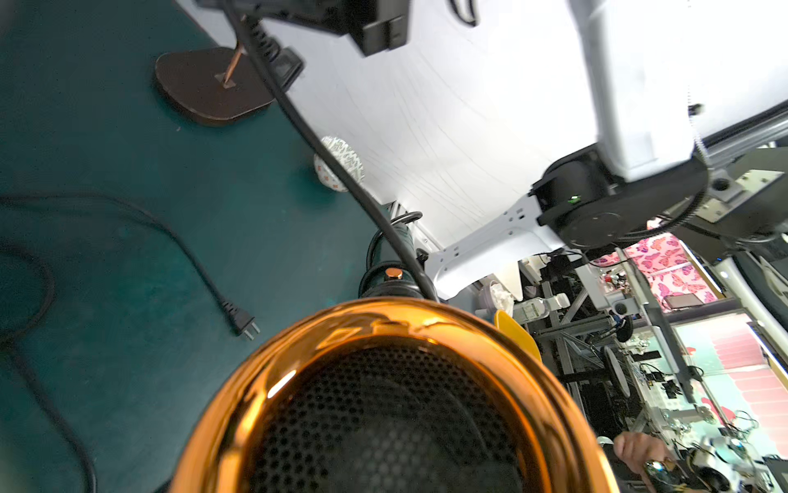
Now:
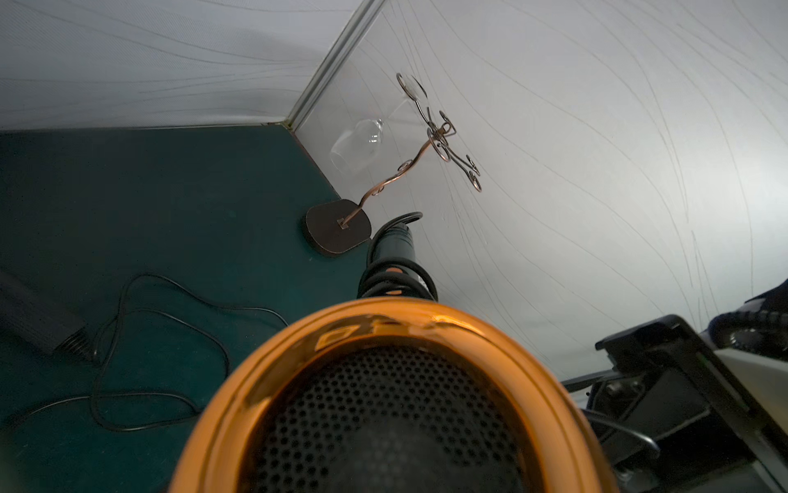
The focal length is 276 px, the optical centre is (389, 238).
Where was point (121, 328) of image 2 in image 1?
out of view
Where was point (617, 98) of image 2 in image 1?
out of view
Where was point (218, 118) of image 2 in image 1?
out of view
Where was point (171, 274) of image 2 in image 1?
out of view
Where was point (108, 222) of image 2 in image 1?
out of view
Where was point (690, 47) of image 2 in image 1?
out of view
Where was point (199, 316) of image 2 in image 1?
out of view
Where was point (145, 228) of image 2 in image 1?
out of view
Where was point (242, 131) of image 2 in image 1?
out of view
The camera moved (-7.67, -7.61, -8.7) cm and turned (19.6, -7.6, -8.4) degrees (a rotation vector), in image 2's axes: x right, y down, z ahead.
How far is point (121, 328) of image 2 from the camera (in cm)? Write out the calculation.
In image 1: out of view, so can't triangulate
Depth by eye ~ 30.7 cm
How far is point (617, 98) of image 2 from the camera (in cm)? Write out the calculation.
In image 1: out of view, so can't triangulate
Depth by eye ~ 52.3 cm
